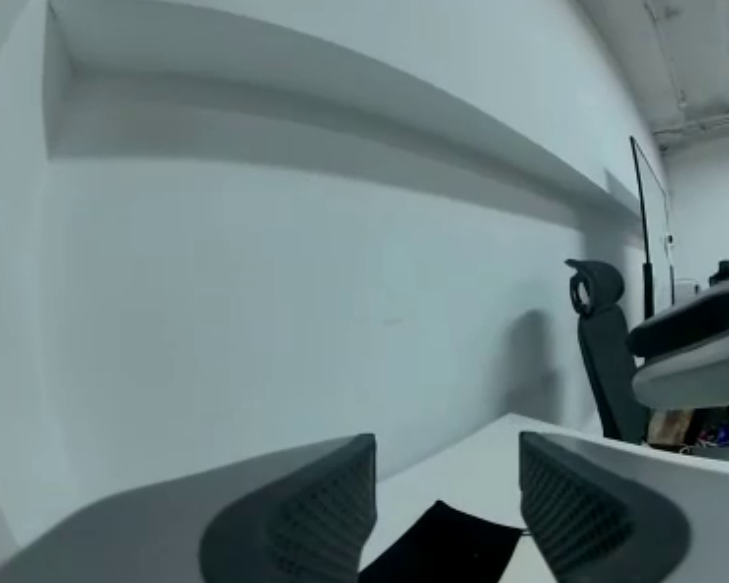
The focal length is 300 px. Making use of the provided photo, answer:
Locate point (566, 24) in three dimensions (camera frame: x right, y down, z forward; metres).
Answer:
(0.948, -1.440, 0.985)

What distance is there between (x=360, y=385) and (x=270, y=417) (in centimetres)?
17.6

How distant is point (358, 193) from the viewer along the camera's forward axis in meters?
0.587

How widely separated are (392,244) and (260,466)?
567 millimetres

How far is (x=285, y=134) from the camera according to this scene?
517mm

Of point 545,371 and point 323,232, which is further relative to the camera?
point 545,371

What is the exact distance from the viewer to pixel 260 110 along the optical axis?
1.618 feet

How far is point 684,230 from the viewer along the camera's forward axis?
8.797 feet

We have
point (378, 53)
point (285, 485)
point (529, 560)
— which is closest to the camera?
point (285, 485)

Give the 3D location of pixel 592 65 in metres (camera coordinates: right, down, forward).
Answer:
(1.228, -1.363, 1.130)

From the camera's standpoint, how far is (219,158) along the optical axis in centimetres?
46.6

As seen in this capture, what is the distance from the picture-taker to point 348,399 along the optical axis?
0.560 meters

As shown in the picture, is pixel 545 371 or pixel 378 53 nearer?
pixel 378 53

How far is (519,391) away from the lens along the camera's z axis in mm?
830

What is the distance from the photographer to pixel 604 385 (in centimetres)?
51.5

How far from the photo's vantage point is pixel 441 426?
2.181 ft

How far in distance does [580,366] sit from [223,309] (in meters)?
1.367

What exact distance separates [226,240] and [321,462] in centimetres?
45.9

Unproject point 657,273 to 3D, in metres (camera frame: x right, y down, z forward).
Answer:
(1.300, -0.084, 0.919)

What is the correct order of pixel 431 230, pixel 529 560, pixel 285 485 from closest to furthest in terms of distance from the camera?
pixel 285 485, pixel 529 560, pixel 431 230

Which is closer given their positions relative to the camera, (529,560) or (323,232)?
(529,560)

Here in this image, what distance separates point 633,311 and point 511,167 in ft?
5.913

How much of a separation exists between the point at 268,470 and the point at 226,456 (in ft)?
1.558
